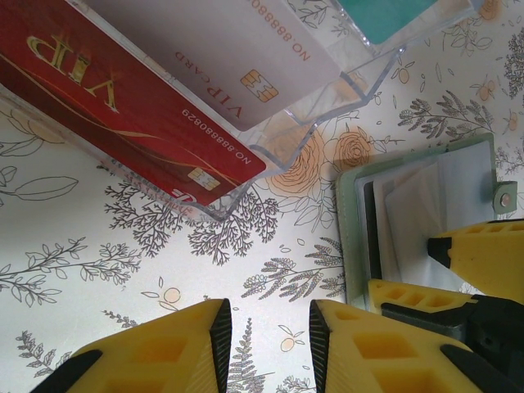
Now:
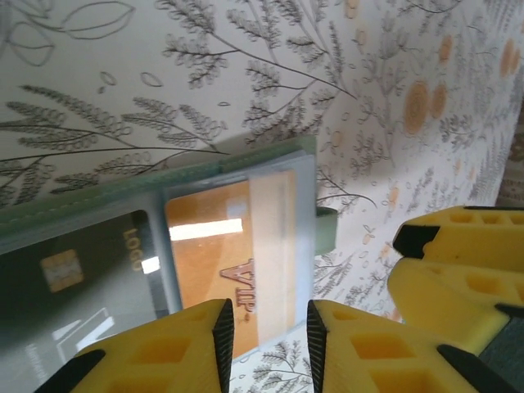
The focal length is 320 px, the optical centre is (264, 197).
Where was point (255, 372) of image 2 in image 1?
out of view
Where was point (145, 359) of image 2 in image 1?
on the gripper
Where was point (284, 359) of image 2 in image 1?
out of view
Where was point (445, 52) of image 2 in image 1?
out of view
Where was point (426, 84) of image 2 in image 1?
out of view
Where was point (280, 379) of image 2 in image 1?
out of view
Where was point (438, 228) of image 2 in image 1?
moved
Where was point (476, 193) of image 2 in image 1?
out of view
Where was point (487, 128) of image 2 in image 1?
out of view
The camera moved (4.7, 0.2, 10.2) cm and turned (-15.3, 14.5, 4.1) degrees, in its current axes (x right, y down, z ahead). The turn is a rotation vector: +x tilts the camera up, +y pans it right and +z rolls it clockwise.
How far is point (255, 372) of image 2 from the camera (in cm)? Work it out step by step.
Same point in image 1: out of view, so can't triangulate
Depth: about 18.0 cm
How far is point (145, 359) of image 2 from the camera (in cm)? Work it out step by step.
Same point in image 1: it moves with the camera, so can't triangulate
Depth: about 6.7 cm
